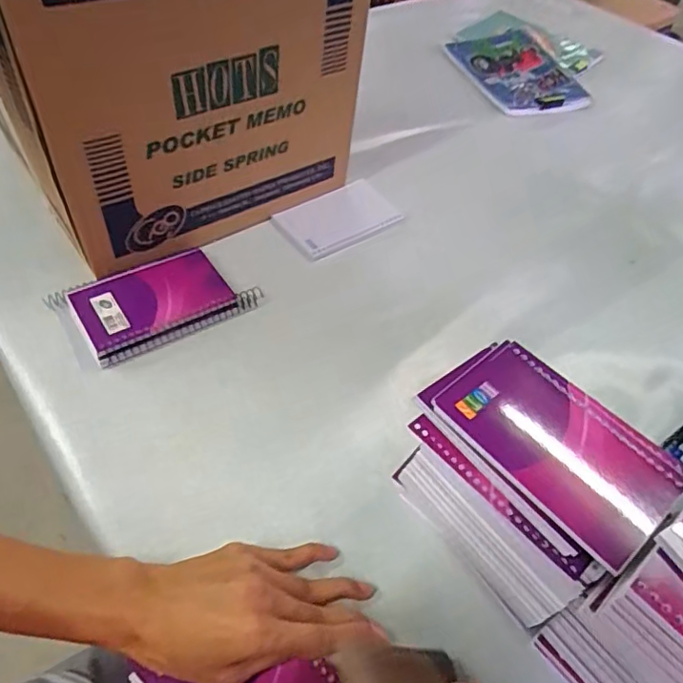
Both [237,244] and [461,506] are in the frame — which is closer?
[461,506]

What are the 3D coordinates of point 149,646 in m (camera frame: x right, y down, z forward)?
(-0.108, 0.172, 0.315)

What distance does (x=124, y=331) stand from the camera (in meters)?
0.484

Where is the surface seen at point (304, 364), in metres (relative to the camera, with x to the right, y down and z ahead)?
(-0.033, 0.021, 0.504)

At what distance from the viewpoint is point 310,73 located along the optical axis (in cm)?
53.6

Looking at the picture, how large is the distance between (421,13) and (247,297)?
864 millimetres

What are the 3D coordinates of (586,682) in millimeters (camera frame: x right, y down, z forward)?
(151, 211, 346)

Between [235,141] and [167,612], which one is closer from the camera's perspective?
[167,612]

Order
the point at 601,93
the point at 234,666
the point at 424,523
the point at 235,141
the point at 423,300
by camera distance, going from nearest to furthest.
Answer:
the point at 234,666, the point at 424,523, the point at 235,141, the point at 423,300, the point at 601,93

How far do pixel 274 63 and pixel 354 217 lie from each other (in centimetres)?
18.6

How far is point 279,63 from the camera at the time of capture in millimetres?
509

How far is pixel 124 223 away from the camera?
0.515 meters

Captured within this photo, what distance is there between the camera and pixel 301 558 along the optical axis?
1.250 ft

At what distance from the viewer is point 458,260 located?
647 mm

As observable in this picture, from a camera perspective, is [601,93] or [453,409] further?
[601,93]

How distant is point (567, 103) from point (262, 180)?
55.8 centimetres

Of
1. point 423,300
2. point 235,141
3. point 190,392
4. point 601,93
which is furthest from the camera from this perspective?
point 601,93

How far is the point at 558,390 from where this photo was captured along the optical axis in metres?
0.360

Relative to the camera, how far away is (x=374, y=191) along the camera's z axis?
0.671 metres

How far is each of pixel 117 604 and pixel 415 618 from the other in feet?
0.623

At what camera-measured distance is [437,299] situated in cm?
60.1

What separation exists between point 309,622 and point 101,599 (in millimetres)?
121

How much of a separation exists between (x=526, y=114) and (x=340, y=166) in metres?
0.376
